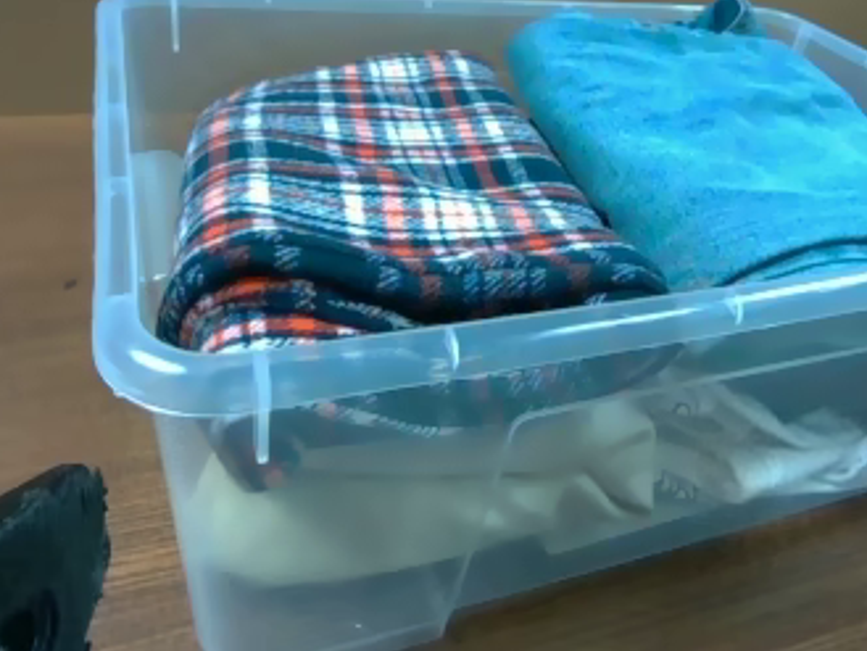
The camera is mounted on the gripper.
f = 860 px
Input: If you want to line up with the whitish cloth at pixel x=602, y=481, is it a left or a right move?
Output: Right.
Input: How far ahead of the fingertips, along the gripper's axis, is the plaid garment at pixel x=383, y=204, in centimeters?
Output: 16.5 centimeters.
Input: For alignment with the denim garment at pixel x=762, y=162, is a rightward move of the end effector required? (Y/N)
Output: Y.
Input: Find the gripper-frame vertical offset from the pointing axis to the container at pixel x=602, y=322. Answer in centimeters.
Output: 4.6 centimeters down.
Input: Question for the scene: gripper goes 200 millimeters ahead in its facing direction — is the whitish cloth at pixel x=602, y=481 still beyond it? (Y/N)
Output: N.
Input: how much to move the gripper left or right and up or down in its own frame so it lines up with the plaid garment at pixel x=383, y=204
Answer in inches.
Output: 1.7 inches to the left, 1.7 inches down.
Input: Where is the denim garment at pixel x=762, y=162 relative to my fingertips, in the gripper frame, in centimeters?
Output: 9.5 centimeters to the right, 6.4 centimeters down, 24.7 centimeters forward.
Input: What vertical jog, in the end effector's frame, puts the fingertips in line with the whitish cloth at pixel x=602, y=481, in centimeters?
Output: 11.7 centimeters down.
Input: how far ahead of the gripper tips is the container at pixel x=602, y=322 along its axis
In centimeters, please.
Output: 10.5 centimeters.
